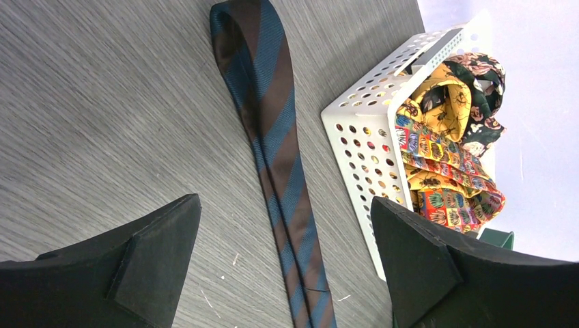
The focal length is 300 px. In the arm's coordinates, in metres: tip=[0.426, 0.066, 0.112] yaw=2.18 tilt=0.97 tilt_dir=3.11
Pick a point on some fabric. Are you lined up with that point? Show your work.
Fabric: at (250, 42)
Where the gripper would land if lowered straight down: (201, 174)
Error right in the image ≈ 0.017 m
Error up in the image ≈ 0.088 m
Image right, in the arm's axes = (cos(yaw), sin(yaw)) = (cos(2.18), sin(2.18)) = (-0.572, 0.820)
Image up, in the arm's axes = (-sin(yaw), cos(yaw)) = (-0.820, -0.572)
Move = error right × image right + error up × image up = 0.017 × (-0.572, 0.820) + 0.088 × (-0.820, -0.572) = (-0.082, -0.036) m
Target = tip + move = (0.426, 0.066) + (-0.082, -0.036) = (0.344, 0.030) m
Length of the move = √((-0.082)² + (-0.036)²) = 0.090 m
Lined up (within 0.02 m)? 0.090 ≥ 0.02, so no
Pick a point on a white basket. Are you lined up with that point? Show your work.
White basket: at (358, 116)
Where the gripper would land if lowered straight down: (201, 174)
Error right in the image ≈ 0.114 m
Error up in the image ≈ 0.043 m
Image right, in the arm's axes = (cos(yaw), sin(yaw)) = (cos(2.18), sin(2.18)) = (-0.572, 0.820)
Image up, in the arm's axes = (-sin(yaw), cos(yaw)) = (-0.820, -0.572)
Move = error right × image right + error up × image up = 0.114 × (-0.572, 0.820) + 0.043 × (-0.820, -0.572) = (-0.100, 0.069) m
Target = tip + move = (0.426, 0.066) + (-0.100, 0.069) = (0.326, 0.135) m
Length of the move = √((-0.100)² + 0.069²) = 0.121 m
Lined up (within 0.02 m)? 0.121 ≥ 0.02, so no
